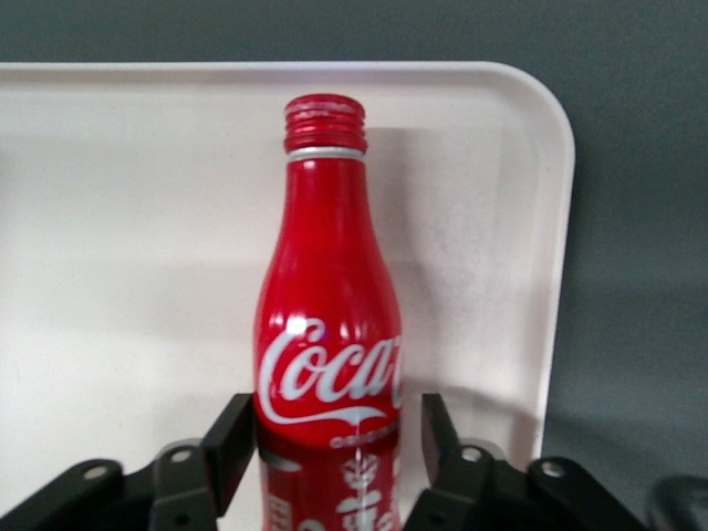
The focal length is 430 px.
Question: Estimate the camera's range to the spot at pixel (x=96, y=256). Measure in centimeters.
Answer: 20.2 cm

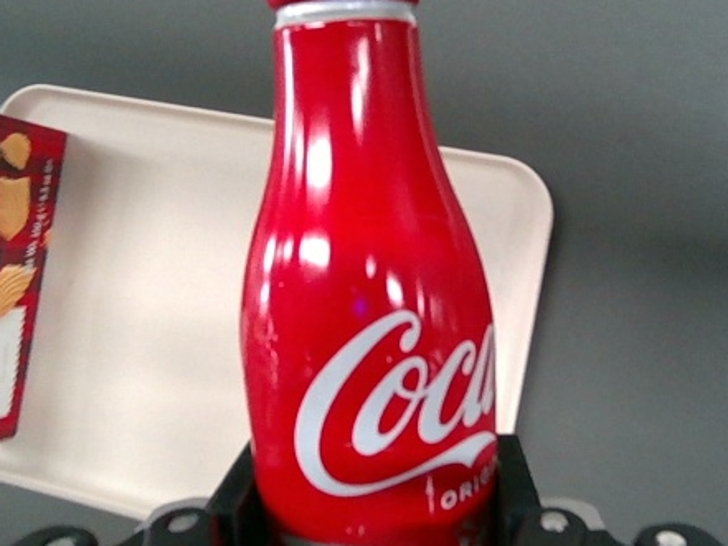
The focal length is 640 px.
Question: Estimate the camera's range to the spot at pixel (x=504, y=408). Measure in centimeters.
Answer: 37.6 cm

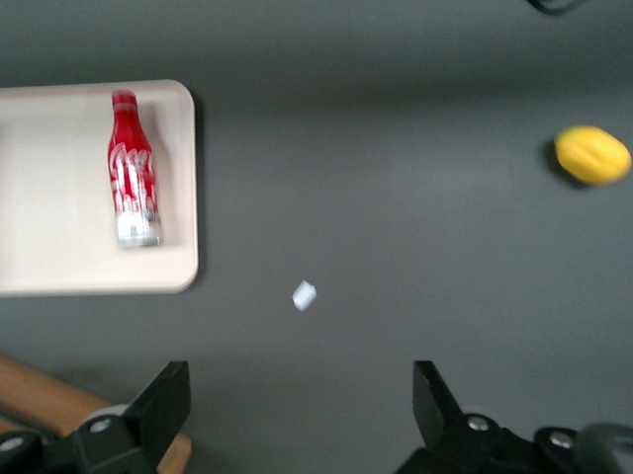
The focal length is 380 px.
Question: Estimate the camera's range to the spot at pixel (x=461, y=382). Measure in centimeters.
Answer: 47.5 cm

